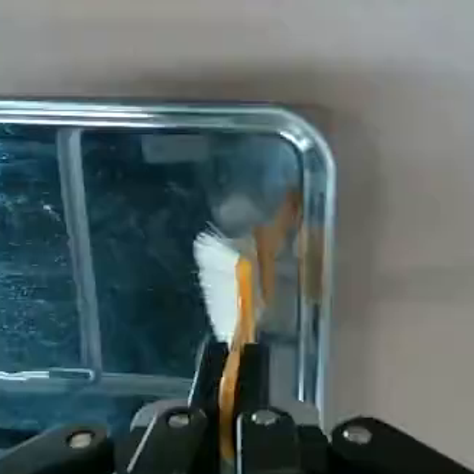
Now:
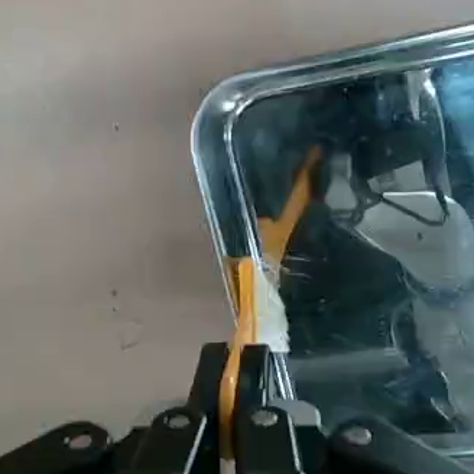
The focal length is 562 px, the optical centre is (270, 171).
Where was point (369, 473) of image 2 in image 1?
on the gripper
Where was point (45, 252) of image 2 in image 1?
out of view
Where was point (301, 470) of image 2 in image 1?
on the gripper
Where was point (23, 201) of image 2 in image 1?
out of view
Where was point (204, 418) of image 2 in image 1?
on the gripper
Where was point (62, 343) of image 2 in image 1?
out of view
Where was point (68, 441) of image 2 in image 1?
on the gripper
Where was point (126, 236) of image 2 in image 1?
out of view
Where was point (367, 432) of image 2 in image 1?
on the gripper
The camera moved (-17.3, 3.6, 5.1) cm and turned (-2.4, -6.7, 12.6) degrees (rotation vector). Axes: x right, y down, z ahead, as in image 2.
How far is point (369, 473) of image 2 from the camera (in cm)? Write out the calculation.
Match in image 1: it moves with the camera, so can't triangulate
Depth by eye ≈ 9.3 cm
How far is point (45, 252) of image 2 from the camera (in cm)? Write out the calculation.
Match in image 1: out of view, so can't triangulate
Depth by eye ≈ 27.1 cm
